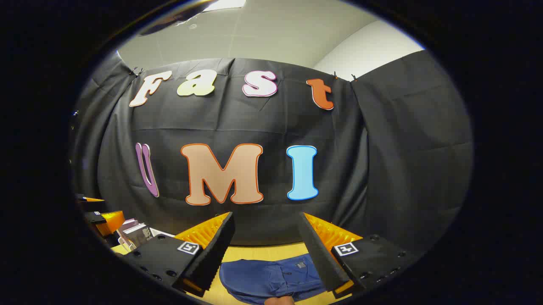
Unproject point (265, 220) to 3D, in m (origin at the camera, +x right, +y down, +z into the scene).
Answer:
(-0.026, 0.327, 0.543)

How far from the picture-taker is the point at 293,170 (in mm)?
618

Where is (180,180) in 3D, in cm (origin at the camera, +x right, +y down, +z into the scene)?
(-39.9, 11.8, 49.2)

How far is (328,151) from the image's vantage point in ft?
2.301

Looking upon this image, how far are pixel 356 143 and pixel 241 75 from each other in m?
0.848

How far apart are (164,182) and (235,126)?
0.454m

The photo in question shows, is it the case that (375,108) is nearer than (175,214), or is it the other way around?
(175,214)

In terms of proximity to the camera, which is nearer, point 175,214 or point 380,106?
point 175,214

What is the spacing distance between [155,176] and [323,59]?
2.201 m

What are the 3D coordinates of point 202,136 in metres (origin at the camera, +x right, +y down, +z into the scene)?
(-0.307, -0.103, 0.541)

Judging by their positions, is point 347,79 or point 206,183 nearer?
point 206,183

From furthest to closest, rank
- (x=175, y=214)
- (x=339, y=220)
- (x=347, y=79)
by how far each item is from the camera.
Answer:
(x=347, y=79) > (x=339, y=220) > (x=175, y=214)

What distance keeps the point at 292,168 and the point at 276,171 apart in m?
0.078

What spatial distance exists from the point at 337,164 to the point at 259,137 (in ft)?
1.499

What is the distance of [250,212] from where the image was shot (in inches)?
21.20

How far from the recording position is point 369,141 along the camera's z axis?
729 mm

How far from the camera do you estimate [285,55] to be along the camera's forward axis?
4.437 feet

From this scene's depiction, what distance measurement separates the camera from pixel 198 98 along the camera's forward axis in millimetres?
546

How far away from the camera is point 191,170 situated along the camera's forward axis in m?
0.505

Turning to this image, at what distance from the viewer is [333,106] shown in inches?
30.21

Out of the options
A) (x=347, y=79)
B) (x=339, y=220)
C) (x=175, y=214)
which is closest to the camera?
(x=175, y=214)

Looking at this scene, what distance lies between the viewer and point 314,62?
1.465 m

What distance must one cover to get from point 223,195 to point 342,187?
62.3 cm
